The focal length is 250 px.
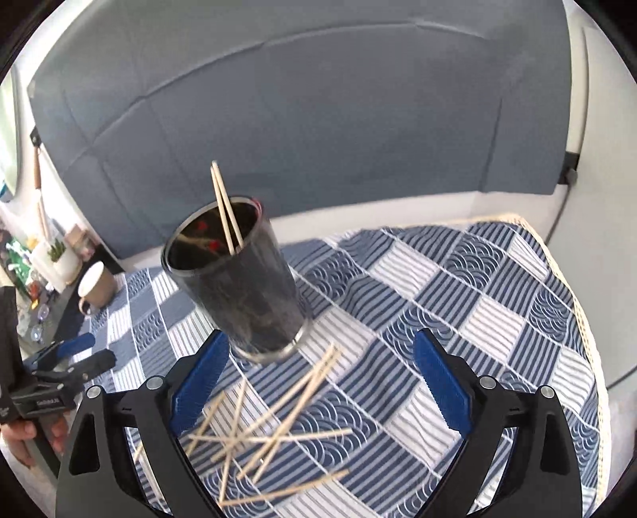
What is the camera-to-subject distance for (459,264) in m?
0.302

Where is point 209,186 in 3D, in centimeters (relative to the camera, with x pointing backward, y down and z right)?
(-39.0, -14.1, -19.3)

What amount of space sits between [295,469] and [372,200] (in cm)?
42.1

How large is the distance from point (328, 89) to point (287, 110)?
0.067 meters

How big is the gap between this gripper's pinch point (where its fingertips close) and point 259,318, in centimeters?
10.7

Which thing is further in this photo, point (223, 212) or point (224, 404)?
point (224, 404)

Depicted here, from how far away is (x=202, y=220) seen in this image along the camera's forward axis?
230 mm

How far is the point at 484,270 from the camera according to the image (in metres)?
0.285

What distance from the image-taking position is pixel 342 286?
0.328 metres

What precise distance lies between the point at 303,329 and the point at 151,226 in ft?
1.388

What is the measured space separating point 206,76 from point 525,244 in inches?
21.36

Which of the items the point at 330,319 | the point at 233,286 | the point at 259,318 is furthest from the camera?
the point at 330,319

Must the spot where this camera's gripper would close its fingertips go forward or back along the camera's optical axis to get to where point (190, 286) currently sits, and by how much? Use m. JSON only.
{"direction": "forward", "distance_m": 0.046}

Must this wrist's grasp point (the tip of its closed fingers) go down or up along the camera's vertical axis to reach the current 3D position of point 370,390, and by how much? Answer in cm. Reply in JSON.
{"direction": "down", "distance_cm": 9.6}

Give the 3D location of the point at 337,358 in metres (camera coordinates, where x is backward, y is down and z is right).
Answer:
(-0.264, 0.105, 0.023)

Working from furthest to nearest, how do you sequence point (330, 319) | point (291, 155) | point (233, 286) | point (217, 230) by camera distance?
point (291, 155) > point (330, 319) > point (217, 230) > point (233, 286)

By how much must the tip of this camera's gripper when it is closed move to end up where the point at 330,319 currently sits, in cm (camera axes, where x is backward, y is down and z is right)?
(-17.0, 3.1, 1.5)

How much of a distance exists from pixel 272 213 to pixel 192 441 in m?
0.392

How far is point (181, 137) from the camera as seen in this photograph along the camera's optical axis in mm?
314

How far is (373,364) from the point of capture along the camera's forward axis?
25.0 centimetres

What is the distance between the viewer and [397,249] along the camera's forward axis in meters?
0.346

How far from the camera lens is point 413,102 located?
281 millimetres

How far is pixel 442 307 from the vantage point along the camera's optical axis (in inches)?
10.85

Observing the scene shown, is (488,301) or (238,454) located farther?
(488,301)

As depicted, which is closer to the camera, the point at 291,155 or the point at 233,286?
the point at 233,286

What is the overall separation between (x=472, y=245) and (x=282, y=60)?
370 mm

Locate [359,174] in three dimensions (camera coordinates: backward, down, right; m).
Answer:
(-0.383, -0.150, 0.070)
